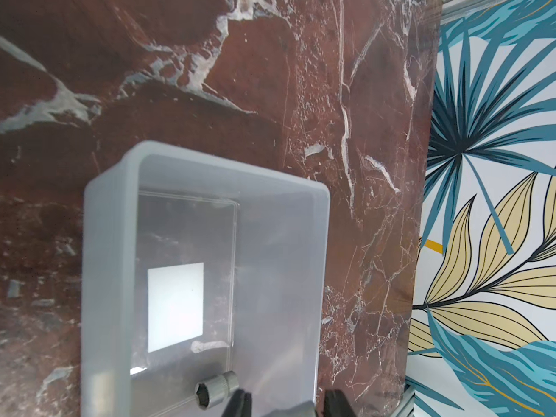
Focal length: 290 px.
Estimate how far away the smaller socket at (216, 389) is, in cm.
18.5
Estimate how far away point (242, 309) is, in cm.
20.8
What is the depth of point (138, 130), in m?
0.150
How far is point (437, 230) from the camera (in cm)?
58.5
